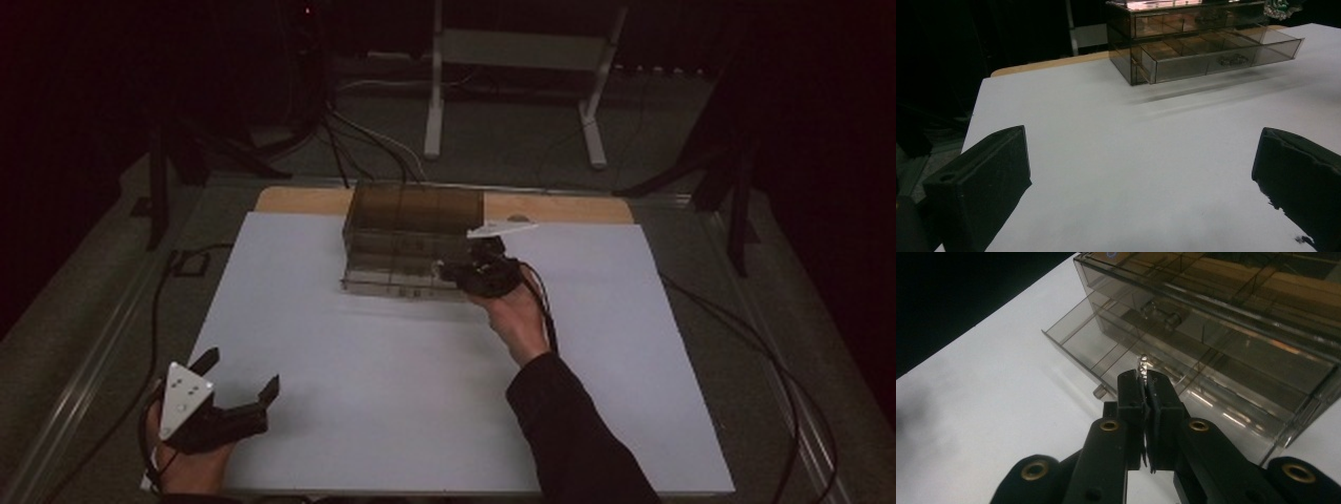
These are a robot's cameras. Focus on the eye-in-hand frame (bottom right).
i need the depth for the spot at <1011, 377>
Around 0.307 m.
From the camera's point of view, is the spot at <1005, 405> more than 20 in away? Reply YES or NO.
NO
